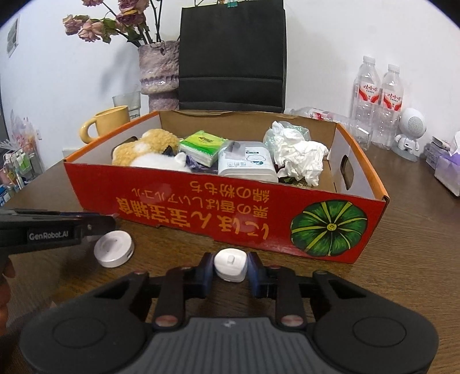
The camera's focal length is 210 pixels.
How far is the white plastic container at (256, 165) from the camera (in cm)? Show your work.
Physical size: about 6.1 cm
Edges: (218, 158), (272, 162)
Size in pixels = sqrt((272 - 218)^2 + (162 - 158)^2) = 54 px
Distance from the camera = focal length * physical size / size in pixels = 210 * 6.1 / 54 = 23.7 cm
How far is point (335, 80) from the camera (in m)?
0.434
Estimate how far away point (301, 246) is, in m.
0.168
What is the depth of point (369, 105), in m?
0.391
